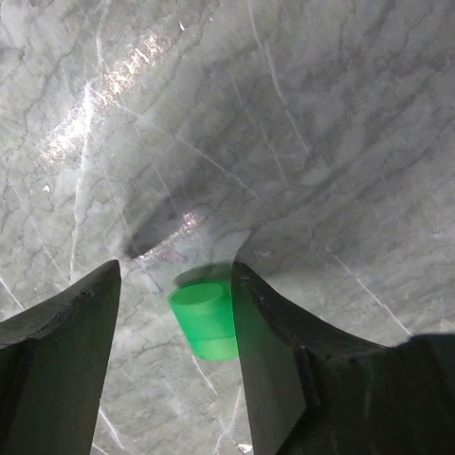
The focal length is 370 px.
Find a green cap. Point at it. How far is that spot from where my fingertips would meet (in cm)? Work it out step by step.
Where the fingertips would meet: at (174, 272), depth ≈ 14.9 cm
Green cap: at (202, 303), depth ≈ 14.5 cm
Ahead = object depth − fingertip depth = 14.5 − 14.9 = -0.4 cm
Right of the fingertips ≈ 1.1 cm
Down from the fingertips ≈ 1.2 cm
Distance = √(ahead² + right² + down²) = √((-0.4)² + 1.1² + 1.2²) = 1.7 cm
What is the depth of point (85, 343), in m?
0.102
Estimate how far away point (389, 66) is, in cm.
10.4
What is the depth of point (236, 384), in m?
0.187
